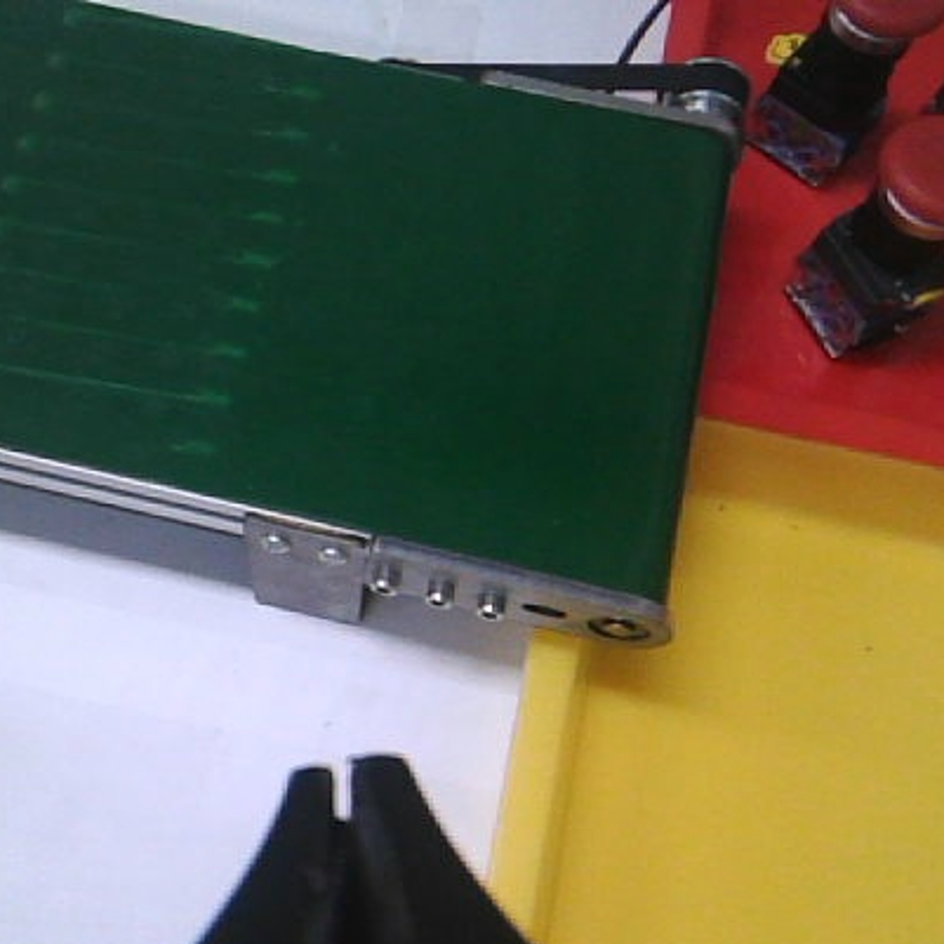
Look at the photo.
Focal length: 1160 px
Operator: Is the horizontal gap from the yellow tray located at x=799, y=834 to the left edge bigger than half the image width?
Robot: Yes.
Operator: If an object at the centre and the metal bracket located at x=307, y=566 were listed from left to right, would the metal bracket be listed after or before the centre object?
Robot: Before.
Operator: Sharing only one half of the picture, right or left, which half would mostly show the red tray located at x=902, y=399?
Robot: Right.
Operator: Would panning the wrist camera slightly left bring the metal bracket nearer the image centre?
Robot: Yes.
